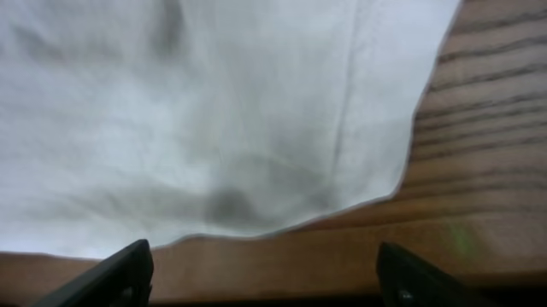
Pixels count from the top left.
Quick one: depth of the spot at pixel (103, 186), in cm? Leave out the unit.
12.9
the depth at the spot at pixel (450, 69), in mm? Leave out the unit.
84
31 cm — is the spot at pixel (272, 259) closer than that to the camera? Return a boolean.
true
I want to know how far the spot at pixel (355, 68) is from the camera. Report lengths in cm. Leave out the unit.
8.5
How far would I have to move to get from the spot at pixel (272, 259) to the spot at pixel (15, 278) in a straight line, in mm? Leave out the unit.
195
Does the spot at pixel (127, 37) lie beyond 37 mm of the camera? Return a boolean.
true
